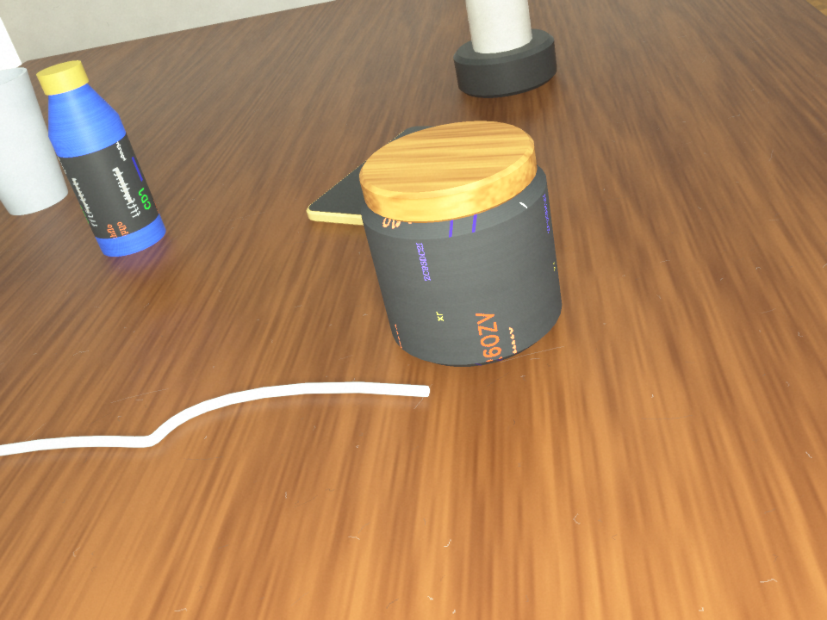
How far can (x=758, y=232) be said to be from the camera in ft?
1.46

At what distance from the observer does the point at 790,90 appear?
59.7 cm

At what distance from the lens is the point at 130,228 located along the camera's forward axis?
0.58 m

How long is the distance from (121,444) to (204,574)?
105 millimetres

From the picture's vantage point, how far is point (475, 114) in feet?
2.27

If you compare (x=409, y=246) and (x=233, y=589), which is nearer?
(x=233, y=589)

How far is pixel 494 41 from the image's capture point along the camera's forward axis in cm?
70.3

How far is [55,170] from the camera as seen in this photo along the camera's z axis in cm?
71.3

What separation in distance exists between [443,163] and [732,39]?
475 millimetres

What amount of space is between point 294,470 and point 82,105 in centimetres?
32.6

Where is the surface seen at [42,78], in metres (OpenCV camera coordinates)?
(-0.244, -0.152, 0.533)

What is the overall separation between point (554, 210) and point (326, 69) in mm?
485

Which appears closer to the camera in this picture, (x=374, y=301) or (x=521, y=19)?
(x=374, y=301)

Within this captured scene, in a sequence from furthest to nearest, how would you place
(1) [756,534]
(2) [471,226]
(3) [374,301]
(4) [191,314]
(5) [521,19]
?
(5) [521,19], (4) [191,314], (3) [374,301], (2) [471,226], (1) [756,534]

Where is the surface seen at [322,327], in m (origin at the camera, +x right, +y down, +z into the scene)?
(-0.051, 0.010, 0.453)

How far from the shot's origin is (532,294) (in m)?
0.38

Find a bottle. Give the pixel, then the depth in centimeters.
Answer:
(99, 163), 55.5 centimeters

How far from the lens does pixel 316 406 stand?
39.4 cm
